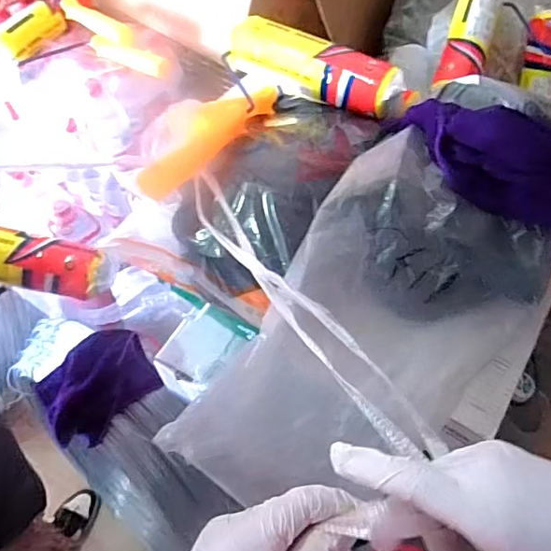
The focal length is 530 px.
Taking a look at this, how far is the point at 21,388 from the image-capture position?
119.6 cm

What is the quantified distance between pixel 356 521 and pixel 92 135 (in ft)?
3.033

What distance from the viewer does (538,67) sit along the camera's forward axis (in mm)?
863

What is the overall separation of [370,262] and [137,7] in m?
0.777

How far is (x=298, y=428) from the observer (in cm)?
44.2

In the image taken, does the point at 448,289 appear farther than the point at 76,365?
No

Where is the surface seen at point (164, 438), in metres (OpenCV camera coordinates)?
(-0.079, 0.117, 0.384)

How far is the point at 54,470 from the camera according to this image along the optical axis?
1.394 meters

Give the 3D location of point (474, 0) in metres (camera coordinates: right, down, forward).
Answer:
(0.314, -0.433, 0.809)

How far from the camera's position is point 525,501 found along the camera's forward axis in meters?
0.245

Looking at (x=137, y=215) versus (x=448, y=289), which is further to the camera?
(x=137, y=215)

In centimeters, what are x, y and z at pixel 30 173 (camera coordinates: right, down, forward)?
(-50.4, -21.1, 113.5)

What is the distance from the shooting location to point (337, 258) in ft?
1.600

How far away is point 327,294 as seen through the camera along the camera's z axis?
1.588 ft

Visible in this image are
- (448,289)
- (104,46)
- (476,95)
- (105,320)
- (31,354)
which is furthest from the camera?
(105,320)

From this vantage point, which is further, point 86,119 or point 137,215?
point 86,119

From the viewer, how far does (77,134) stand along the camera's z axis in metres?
1.024

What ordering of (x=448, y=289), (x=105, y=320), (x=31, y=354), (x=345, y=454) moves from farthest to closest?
(x=105, y=320) > (x=31, y=354) > (x=448, y=289) > (x=345, y=454)

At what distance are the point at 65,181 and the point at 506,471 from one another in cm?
119.5

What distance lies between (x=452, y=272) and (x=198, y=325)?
0.452 m

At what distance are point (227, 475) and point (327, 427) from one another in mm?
96

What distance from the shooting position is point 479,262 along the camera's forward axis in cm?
52.9

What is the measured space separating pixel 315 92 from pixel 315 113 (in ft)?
0.081
